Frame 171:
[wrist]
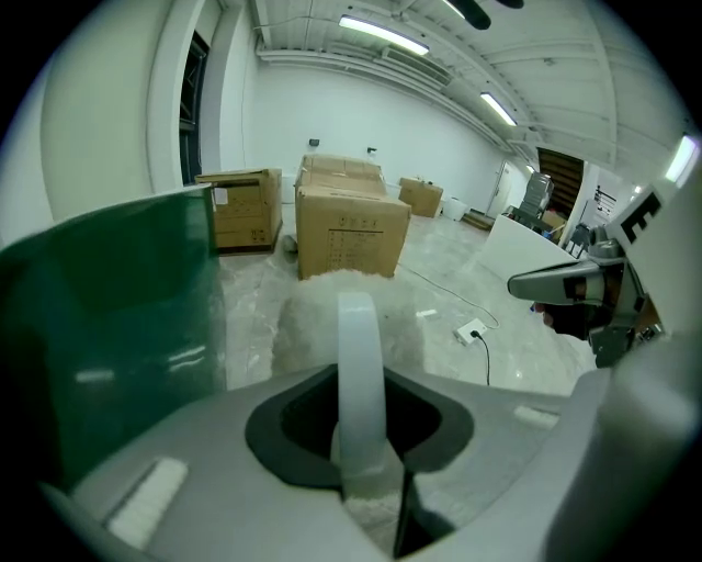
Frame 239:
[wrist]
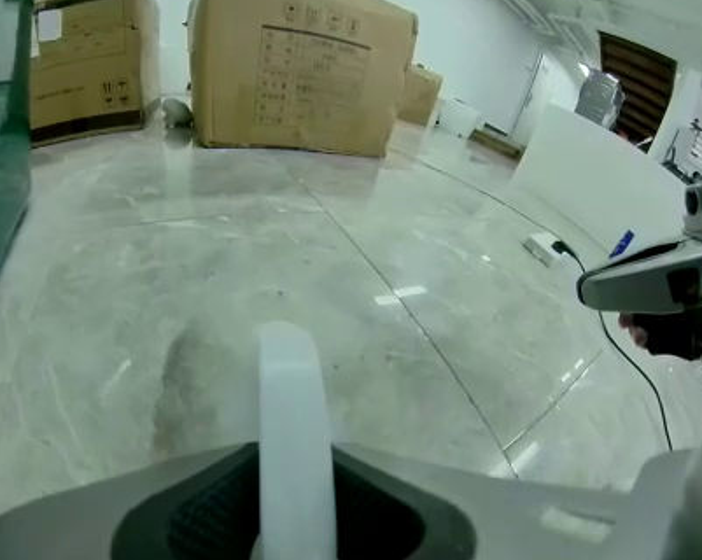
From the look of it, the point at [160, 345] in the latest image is 17 cm from the camera.
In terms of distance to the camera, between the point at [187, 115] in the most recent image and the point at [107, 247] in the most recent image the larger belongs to the point at [187, 115] in the most recent image.
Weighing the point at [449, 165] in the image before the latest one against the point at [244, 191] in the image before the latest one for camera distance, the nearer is the point at [244, 191] in the image before the latest one.
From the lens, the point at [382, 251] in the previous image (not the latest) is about 86 cm away.
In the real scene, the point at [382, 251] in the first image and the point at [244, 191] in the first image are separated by 84 cm, point to point.
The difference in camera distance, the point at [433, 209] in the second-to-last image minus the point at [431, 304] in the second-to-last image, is 207 cm.
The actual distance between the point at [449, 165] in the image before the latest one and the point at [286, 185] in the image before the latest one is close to 362 cm.
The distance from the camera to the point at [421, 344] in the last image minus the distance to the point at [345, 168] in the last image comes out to -39 cm.
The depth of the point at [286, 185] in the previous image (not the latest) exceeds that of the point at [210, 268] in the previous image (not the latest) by 169 cm.
